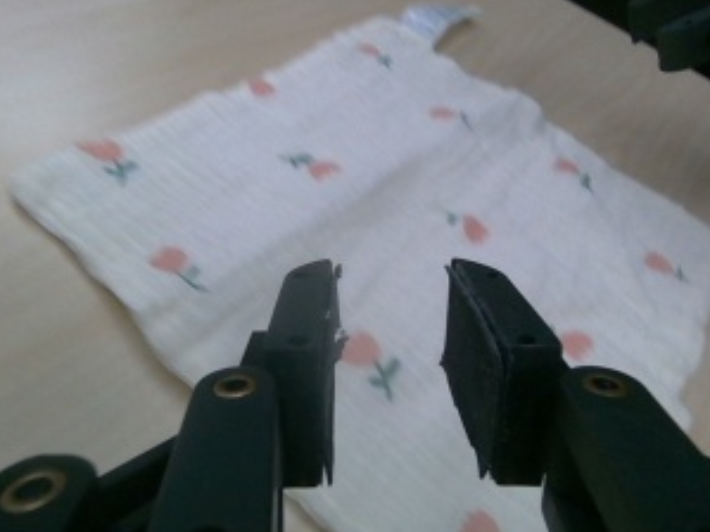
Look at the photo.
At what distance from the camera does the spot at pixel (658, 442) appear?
61 mm
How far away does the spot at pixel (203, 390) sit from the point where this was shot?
71 mm
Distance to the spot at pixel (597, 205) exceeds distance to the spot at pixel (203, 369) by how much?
125 mm
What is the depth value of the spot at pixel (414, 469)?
181 mm
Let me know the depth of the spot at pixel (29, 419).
160 mm
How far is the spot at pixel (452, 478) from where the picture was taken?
182 mm
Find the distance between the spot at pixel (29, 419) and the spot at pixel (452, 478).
142 mm
